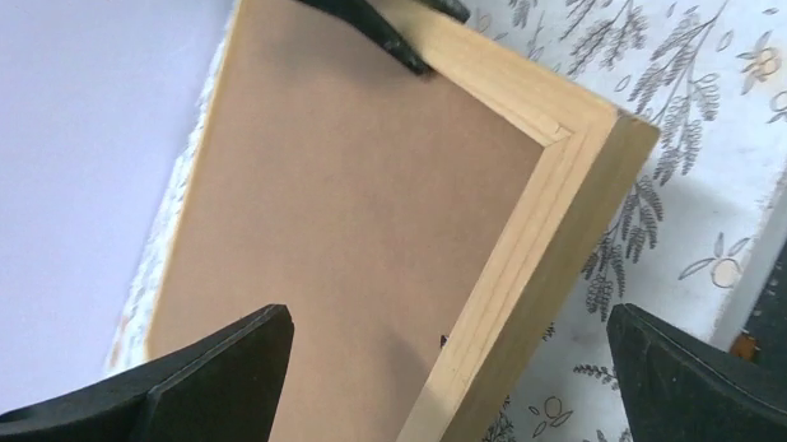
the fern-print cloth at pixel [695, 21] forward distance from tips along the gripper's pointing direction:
9.3 cm
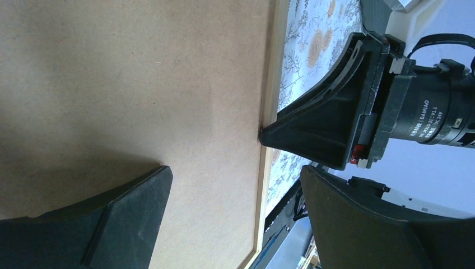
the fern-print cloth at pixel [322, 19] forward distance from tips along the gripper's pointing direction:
21.4 cm
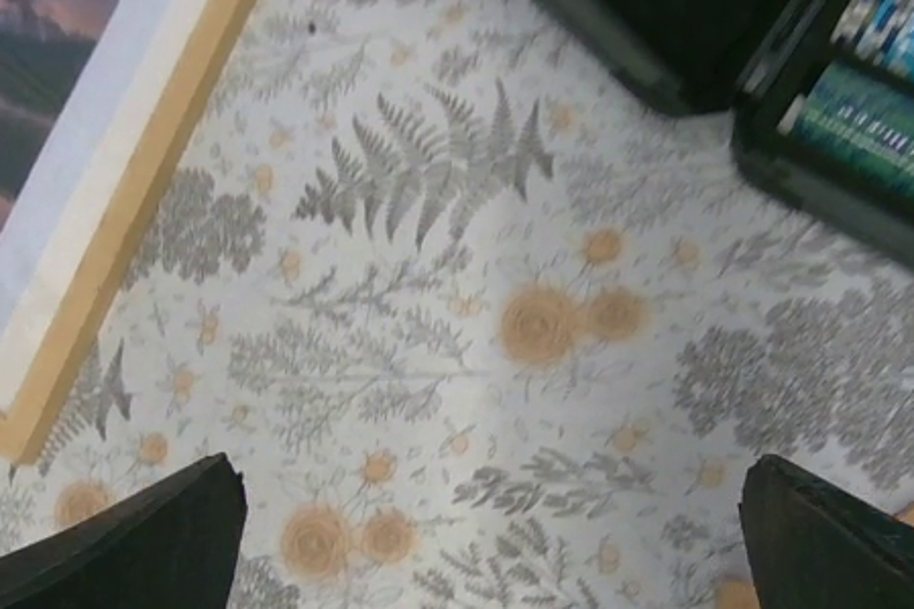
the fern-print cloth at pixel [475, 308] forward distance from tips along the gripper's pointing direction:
26.0 cm
